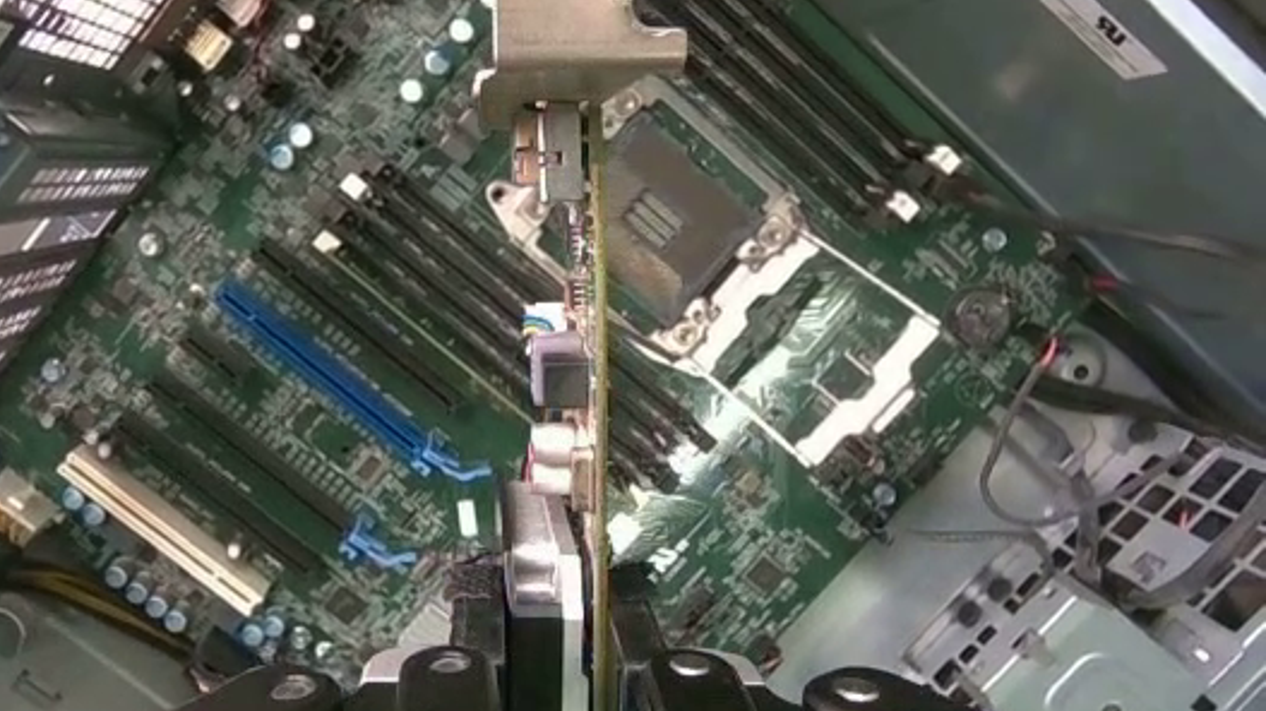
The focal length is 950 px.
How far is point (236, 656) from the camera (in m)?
0.345
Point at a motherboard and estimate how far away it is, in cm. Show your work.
Pixel: (287, 347)
Edges: (170, 44), (823, 588)
Size in the image = √((823 − 170)² + (588 − 44)²) = 850 px
Actual size ≈ 30.6 cm
Distance from the camera = focal length × actual size / size in the image = 950 × 30.6 / 850 = 34.2 cm
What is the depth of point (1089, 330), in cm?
36.0
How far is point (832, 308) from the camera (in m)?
0.341
